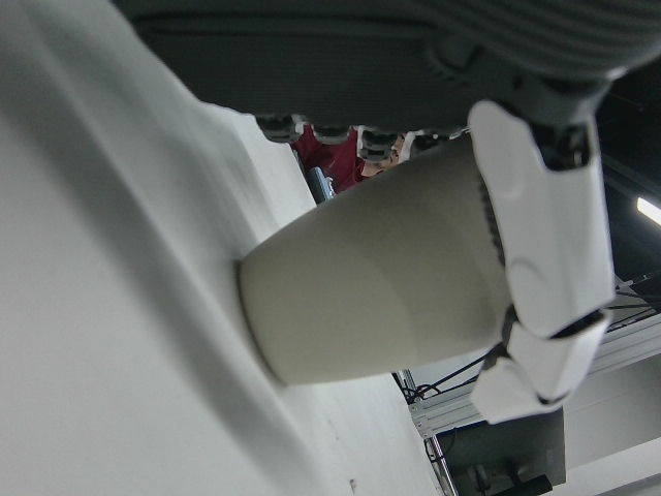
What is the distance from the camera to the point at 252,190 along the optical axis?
259mm

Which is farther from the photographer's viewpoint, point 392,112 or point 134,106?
point 134,106

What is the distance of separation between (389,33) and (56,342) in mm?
72

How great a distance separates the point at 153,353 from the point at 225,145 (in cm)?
15.8

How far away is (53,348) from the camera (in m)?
0.072

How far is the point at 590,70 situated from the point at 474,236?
0.071 metres

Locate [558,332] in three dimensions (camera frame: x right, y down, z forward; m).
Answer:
(0.045, 0.017, 0.095)

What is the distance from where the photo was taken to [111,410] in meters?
0.080

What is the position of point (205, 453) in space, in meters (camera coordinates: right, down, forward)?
(-0.028, 0.045, 0.104)

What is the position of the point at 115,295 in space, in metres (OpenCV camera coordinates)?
(-0.043, 0.010, 0.094)

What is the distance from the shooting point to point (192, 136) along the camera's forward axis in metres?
0.187

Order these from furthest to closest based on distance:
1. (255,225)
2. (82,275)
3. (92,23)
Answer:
1. (255,225)
2. (92,23)
3. (82,275)

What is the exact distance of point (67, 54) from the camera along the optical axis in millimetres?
112

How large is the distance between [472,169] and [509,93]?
0.200ft

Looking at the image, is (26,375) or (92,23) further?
(92,23)

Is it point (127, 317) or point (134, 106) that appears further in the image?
point (134, 106)

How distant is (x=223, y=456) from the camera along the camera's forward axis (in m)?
0.112

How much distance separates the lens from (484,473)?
1.297 m

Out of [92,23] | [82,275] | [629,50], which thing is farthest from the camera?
[92,23]

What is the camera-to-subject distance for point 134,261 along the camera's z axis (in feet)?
0.348

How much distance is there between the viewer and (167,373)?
0.102m

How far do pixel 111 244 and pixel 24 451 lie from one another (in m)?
0.047
